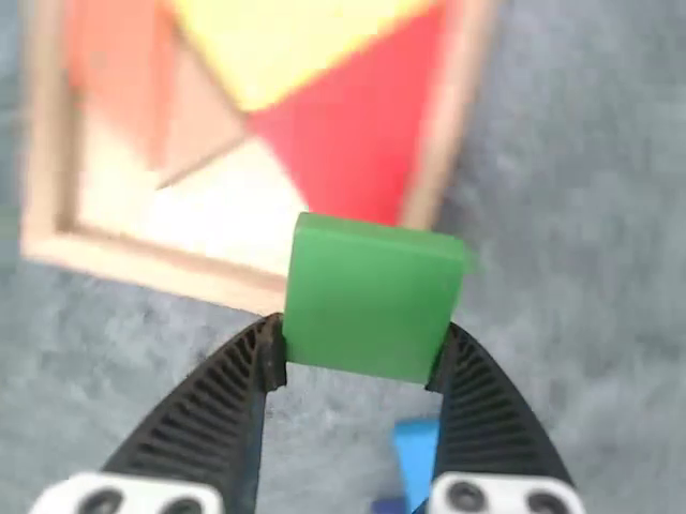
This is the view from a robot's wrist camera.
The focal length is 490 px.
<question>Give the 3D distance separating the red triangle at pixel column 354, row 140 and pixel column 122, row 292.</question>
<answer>That's roughly 95 millimeters.</answer>
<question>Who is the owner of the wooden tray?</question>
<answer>The owner of the wooden tray cannot be determined from the photograph.</answer>
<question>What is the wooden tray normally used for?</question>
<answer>Holding or storing items.</answer>
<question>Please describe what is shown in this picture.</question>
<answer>A gripper with black ridged fingers holds a green piece above a grey mottled surface, with a wooden tray of colourful flat pieces and some blue objects also in view.</answer>
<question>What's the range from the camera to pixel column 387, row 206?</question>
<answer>Looks like 149 millimeters.</answer>
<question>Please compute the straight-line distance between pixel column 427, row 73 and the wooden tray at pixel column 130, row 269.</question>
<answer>It's about 109 millimeters.</answer>
